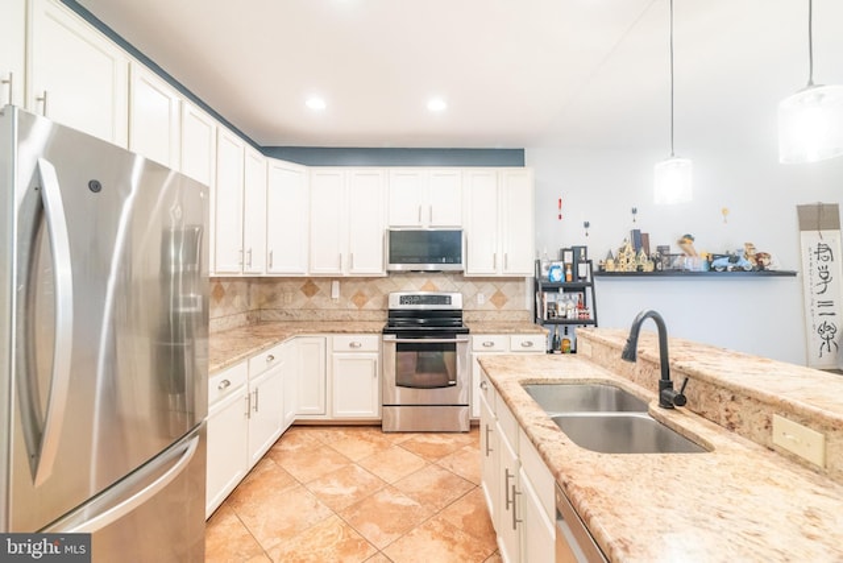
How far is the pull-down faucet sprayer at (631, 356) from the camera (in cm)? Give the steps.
Endpoints: (635, 315), (674, 408)
Real size ~ 35.6 cm
Size in pixels = sqrt((674 - 635)**2 + (408 - 315)**2) = 101 px
Focal length ~ 330 px
Distance from the camera = focal length * real size / size in pixels = 330 * 35.6 / 101 = 116.3 cm
